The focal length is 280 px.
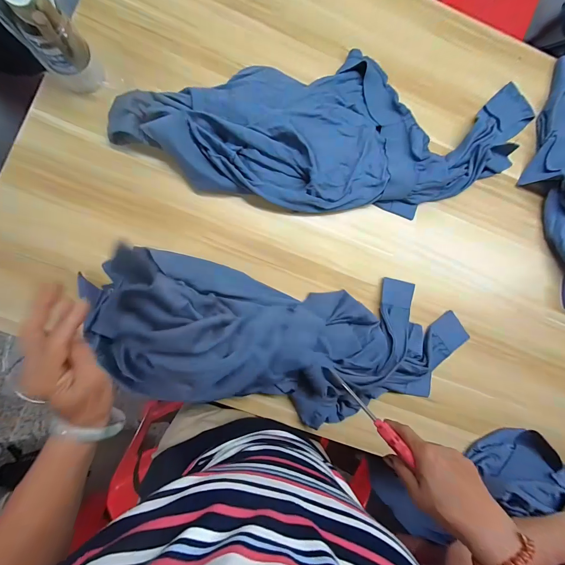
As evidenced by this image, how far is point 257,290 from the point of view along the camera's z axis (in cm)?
55.9

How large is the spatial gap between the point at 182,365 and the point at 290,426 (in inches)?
11.05

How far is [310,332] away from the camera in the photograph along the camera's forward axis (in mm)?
532

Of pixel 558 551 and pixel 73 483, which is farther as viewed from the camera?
pixel 558 551

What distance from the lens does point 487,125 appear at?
61.0cm

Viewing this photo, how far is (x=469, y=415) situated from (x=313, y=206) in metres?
0.602

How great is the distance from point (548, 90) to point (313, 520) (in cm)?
95.4

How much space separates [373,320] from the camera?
57.5 centimetres

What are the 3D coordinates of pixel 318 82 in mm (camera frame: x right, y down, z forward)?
(74, -410, 574)

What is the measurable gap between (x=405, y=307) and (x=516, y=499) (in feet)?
1.268

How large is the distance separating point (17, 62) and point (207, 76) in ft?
2.198

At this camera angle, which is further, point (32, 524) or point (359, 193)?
point (359, 193)

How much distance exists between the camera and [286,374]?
0.530m

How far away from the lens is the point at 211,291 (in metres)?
0.540

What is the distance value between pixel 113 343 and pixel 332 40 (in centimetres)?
80.7

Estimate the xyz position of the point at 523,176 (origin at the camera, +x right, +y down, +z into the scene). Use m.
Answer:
(0.548, -0.241, 0.636)

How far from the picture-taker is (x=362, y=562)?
217 millimetres

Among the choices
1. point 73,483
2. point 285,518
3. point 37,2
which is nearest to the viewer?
point 285,518

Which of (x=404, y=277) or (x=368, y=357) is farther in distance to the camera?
(x=404, y=277)

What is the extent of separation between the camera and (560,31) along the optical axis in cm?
108.1

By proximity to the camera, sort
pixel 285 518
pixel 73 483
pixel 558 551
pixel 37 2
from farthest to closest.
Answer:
pixel 558 551 > pixel 37 2 > pixel 73 483 > pixel 285 518

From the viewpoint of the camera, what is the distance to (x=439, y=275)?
606 mm

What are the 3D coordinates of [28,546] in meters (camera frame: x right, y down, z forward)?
(-0.238, 0.247, 0.262)
